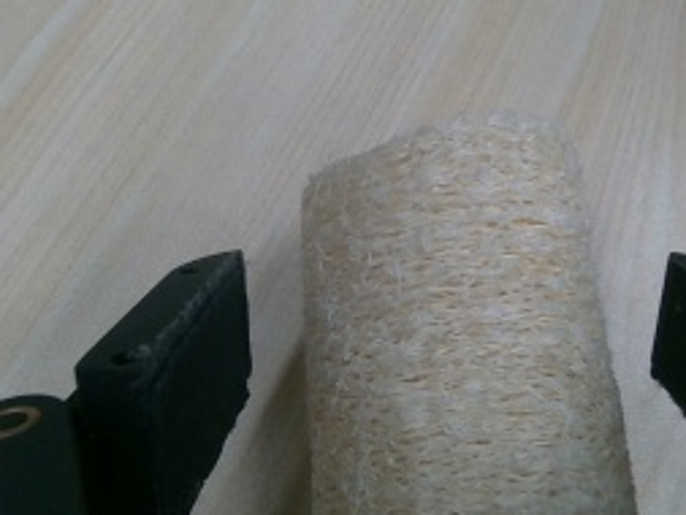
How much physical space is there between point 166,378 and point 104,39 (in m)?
0.113

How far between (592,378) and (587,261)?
1.7 cm

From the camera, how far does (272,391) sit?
0.397 ft

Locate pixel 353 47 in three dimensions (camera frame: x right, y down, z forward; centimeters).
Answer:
(0.3, -5.3, 14.7)

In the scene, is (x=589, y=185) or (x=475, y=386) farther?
(x=589, y=185)

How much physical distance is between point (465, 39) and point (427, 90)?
0.019 meters

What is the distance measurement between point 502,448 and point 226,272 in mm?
46

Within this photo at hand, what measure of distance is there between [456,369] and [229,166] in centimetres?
8.3

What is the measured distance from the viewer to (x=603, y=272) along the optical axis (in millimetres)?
125

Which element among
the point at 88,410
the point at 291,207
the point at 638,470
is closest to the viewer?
the point at 88,410

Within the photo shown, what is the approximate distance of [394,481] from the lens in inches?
2.90

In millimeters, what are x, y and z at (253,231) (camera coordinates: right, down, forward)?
(-19, -6, 132)

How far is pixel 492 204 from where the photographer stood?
0.257ft

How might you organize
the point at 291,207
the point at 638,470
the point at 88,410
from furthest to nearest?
the point at 291,207 → the point at 638,470 → the point at 88,410

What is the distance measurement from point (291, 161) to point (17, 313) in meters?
0.065

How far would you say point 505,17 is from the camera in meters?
0.148

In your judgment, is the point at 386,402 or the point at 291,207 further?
the point at 291,207

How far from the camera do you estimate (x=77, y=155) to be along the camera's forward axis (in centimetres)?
14.0

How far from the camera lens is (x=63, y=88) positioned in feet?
0.478

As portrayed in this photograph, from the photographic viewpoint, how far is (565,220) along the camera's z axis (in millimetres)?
81

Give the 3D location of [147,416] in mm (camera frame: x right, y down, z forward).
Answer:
(-21, 17, 66)

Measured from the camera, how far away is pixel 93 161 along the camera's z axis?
13.9 centimetres

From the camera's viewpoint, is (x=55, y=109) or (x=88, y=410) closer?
(x=88, y=410)
